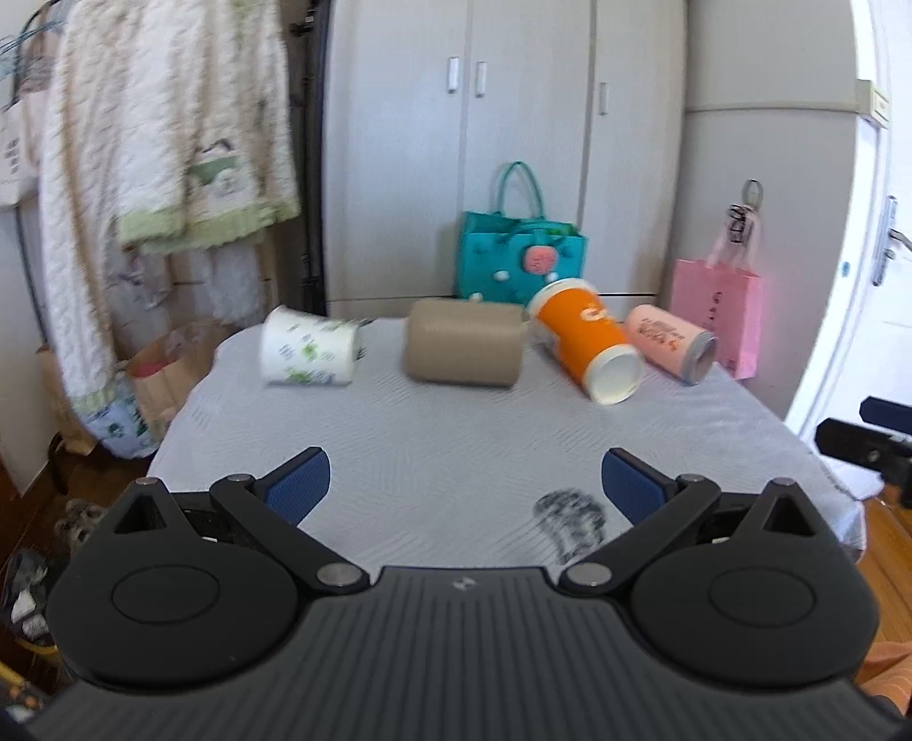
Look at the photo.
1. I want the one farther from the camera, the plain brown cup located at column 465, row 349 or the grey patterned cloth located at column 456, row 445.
the plain brown cup
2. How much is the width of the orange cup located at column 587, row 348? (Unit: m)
about 0.068m
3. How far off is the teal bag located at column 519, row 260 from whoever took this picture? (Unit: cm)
about 91.1cm
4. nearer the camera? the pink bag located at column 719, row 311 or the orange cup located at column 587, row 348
the orange cup
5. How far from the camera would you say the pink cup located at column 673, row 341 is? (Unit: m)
about 0.416m
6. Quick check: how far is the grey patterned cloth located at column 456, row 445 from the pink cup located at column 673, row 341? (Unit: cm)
about 26.5cm
